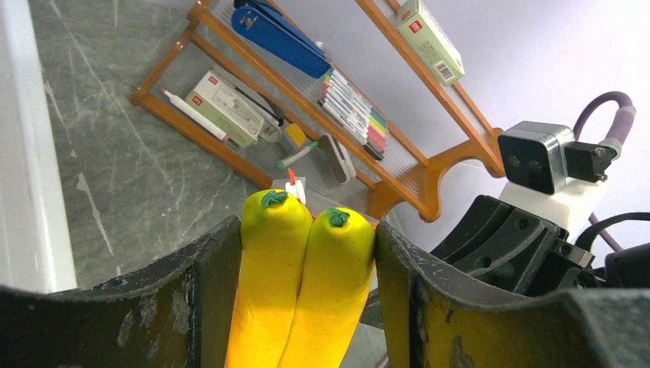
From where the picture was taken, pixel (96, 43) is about 43.8 centimetres away.
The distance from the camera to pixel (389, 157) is 57.1 centimetres.
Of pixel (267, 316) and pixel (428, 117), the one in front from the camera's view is pixel (267, 316).
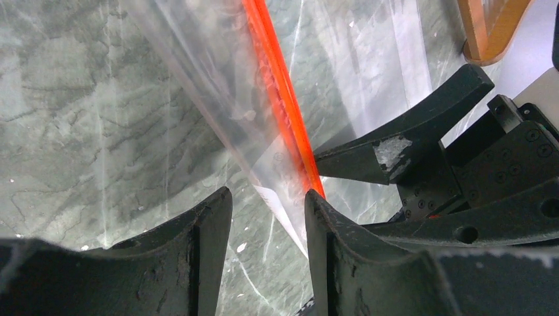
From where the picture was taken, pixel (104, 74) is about 11.2 centimetres away.
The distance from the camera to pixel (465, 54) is 32.3 centimetres.
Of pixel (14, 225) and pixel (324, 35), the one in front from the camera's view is pixel (14, 225).
